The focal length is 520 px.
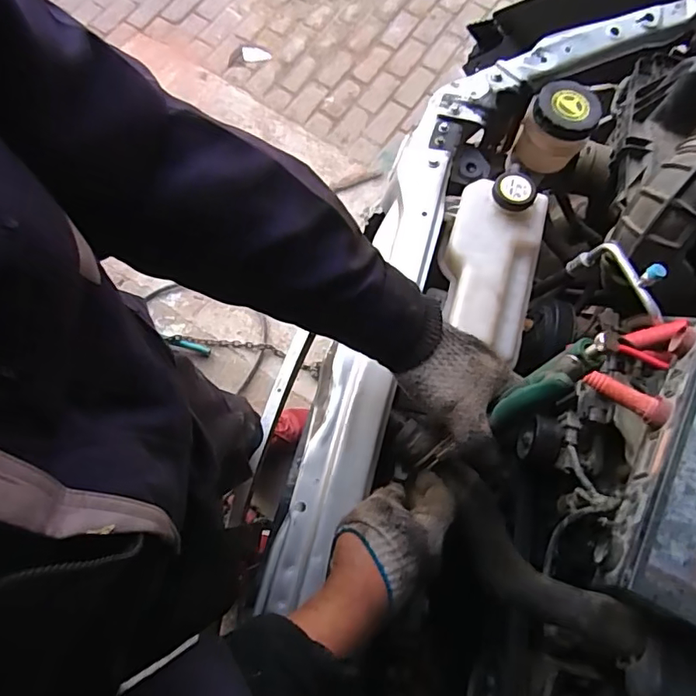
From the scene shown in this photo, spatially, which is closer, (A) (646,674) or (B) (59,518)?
(B) (59,518)

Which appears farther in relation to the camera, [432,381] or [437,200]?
[437,200]

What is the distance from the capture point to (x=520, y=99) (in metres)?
0.709

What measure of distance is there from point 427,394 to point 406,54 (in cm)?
202.1

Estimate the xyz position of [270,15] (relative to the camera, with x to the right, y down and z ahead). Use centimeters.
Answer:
(-31.5, -135.5, 213.5)

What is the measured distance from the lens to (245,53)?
6.720ft

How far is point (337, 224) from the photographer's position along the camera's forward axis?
379mm

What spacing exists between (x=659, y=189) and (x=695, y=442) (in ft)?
1.049

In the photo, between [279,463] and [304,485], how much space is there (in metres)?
0.798

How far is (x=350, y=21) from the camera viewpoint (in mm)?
2075

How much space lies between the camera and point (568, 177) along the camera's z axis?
2.804ft

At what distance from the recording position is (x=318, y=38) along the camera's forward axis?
2112 millimetres

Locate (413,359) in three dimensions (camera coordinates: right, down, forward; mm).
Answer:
(54, 9, 427)

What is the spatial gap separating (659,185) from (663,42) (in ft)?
0.983

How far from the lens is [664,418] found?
496mm

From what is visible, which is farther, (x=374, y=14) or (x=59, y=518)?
(x=374, y=14)

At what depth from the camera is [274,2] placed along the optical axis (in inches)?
84.98

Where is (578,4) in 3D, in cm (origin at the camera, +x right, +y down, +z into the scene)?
(38.1, -56.8, 86.5)

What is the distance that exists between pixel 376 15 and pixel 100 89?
220.9cm

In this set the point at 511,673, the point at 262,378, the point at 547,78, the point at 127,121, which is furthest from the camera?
the point at 262,378

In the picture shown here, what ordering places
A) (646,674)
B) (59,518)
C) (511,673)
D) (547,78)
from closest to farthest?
1. (59,518)
2. (646,674)
3. (511,673)
4. (547,78)

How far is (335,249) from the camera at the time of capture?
1.237 feet

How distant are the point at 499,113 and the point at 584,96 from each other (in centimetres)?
12.7
